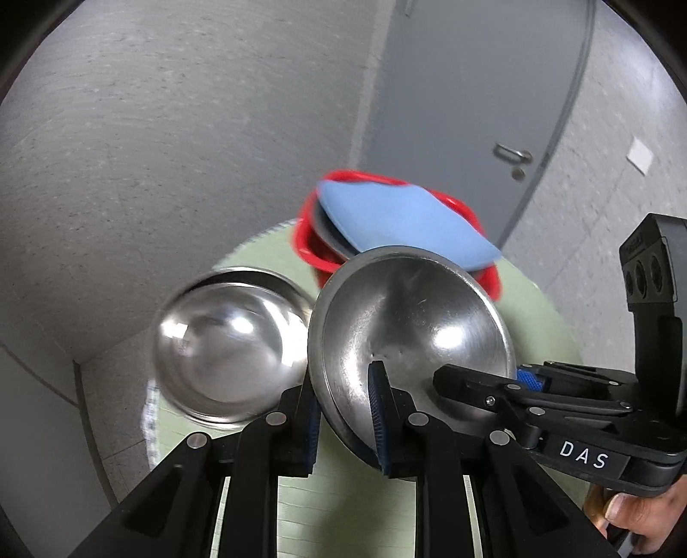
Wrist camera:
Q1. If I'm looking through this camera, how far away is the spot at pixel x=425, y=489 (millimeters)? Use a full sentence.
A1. The distance from the camera to the spot at pixel x=425, y=489 is 48 millimeters.

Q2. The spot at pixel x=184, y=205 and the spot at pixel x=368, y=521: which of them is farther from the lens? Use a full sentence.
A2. In this photo, of the spot at pixel x=184, y=205 and the spot at pixel x=368, y=521, the more distant one is the spot at pixel x=184, y=205.

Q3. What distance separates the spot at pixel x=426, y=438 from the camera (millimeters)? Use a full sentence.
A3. The depth of the spot at pixel x=426, y=438 is 64 millimeters.

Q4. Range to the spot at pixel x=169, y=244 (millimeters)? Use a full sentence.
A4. As far as I can tell, the spot at pixel x=169, y=244 is 863 millimeters from the camera.

